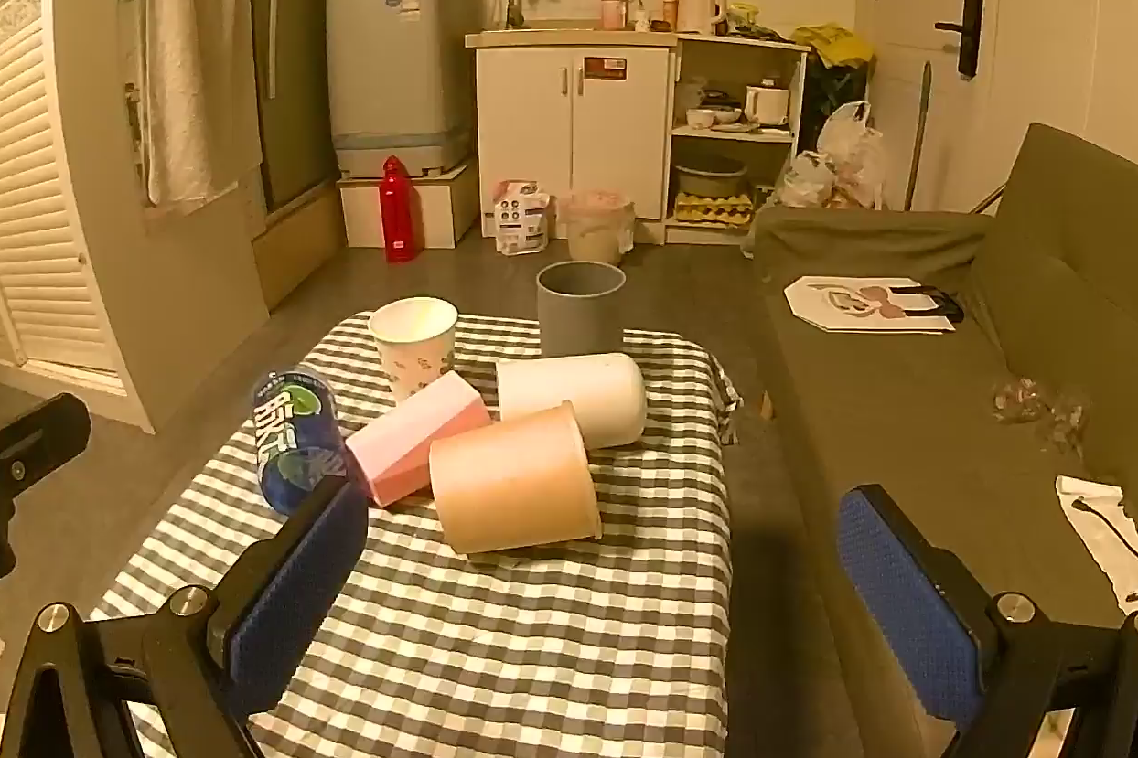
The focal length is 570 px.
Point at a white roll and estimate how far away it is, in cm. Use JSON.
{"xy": [602, 384], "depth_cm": 38.6}
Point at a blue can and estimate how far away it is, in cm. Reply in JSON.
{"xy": [296, 433], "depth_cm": 31.5}
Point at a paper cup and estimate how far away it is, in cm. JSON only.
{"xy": [424, 359], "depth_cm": 41.3}
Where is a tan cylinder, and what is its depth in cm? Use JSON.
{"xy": [515, 483], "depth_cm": 29.3}
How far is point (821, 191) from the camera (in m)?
1.913
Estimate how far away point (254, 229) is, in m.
1.507
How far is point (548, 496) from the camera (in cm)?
29.4
